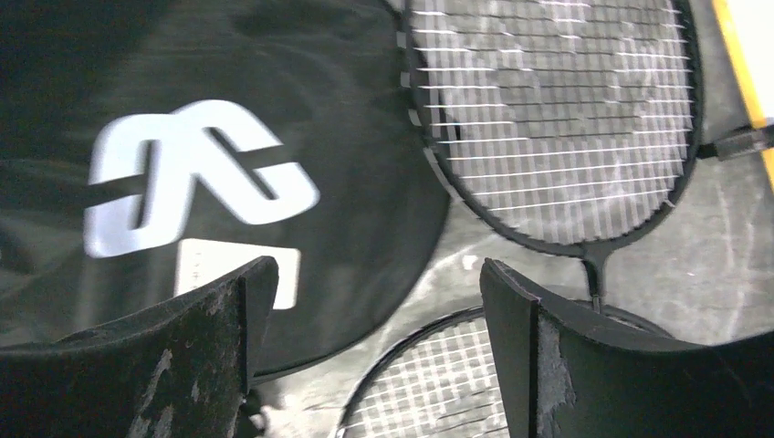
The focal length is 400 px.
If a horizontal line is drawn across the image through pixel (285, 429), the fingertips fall above it.
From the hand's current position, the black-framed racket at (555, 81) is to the right.
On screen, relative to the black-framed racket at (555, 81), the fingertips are lower.
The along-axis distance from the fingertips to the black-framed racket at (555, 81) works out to 5.8 in.
